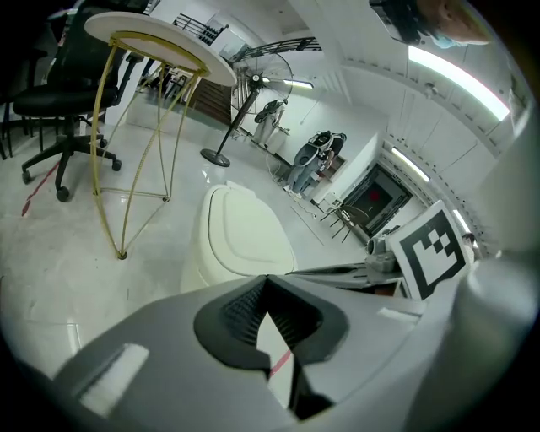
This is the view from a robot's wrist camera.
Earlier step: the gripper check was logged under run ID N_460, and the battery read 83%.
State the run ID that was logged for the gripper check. The gripper check was logged under run ID N_460.
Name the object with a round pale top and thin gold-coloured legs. It is a small round table.
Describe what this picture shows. A tilted wide-angle view from a gripper shows a white bin-like container with a rounded lid on a shiny pale floor, with furniture, a black standing fan and people in the room around it.
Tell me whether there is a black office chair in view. Yes, there is a black office chair in view.
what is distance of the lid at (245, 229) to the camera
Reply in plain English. In camera coordinates, the lid at (245, 229) has a depth of 0.25 m.
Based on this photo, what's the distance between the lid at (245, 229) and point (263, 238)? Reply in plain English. The distance separating the lid at (245, 229) and point (263, 238) is roughly 0.04 m.
